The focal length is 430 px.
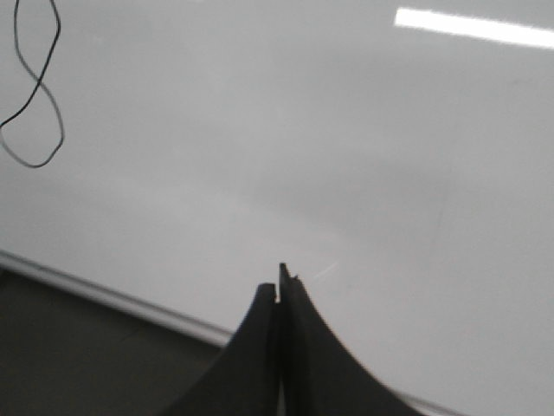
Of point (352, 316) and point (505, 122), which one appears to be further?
point (352, 316)

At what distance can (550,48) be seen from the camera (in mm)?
254

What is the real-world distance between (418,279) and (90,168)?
297 mm

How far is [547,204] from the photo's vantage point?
11.13 inches

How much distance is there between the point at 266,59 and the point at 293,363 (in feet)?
0.86

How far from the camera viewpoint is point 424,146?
294mm

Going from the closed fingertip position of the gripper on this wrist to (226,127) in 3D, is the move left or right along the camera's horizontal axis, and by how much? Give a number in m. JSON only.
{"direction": "left", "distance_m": 0.041}

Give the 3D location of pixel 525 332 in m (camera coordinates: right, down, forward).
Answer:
(0.184, 0.098, 0.314)

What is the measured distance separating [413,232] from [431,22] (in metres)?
0.14

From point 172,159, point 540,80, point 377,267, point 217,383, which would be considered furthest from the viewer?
point 172,159

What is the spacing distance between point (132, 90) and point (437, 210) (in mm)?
256

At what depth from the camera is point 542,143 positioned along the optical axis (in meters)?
0.27

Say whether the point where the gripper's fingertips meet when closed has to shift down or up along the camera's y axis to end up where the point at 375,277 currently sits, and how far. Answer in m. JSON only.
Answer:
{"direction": "down", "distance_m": 0.031}

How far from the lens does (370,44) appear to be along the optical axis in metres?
0.28

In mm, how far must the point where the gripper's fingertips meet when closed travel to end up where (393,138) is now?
211

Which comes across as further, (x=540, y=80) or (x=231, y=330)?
(x=231, y=330)

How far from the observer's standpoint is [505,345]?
0.32 m

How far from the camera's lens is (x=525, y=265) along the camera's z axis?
0.982 ft

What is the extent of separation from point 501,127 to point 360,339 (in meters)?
0.20

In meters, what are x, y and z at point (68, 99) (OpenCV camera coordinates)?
(-0.178, -0.085, 0.372)

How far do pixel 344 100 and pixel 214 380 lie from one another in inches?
10.07

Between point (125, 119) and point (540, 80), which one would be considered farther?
point (125, 119)

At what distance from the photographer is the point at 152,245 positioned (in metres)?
0.39

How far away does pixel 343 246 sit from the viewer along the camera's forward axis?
1.102 ft

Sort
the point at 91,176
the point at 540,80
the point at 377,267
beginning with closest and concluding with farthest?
the point at 540,80, the point at 377,267, the point at 91,176

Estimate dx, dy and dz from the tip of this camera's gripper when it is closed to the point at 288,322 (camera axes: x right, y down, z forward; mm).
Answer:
(0, -5, -26)

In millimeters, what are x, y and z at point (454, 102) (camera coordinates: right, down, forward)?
(117, -62, 279)
